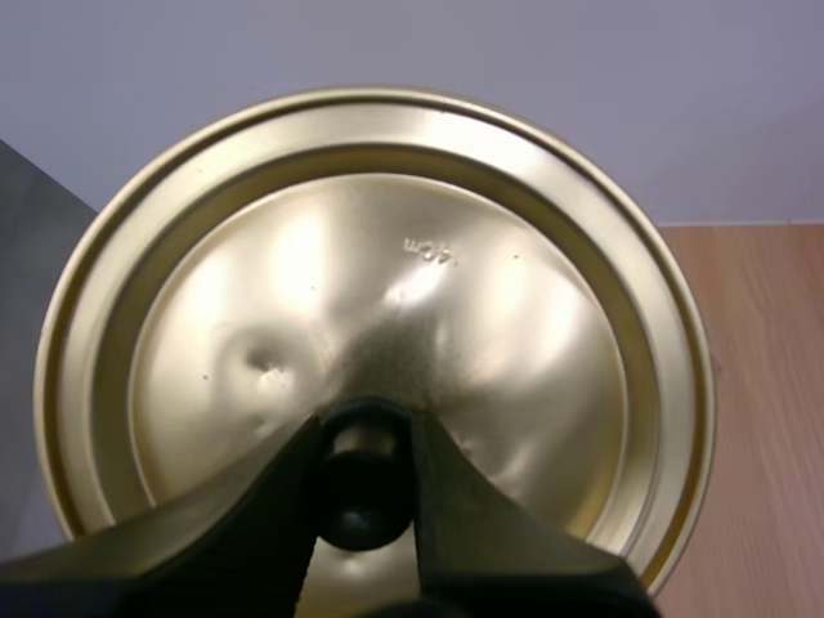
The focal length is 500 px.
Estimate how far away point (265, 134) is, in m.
0.139
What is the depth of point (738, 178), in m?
0.363
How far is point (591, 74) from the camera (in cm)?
28.1
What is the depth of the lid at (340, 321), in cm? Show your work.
True span ≈ 18.1 cm
Endpoints: (54, 295), (706, 356)
Span in the image = √((706 − 54)² + (356 − 295)²) = 655 px
Depth = focal length × true span ÷ span in the image = 500 × 18.1 ÷ 655 = 13.8 cm
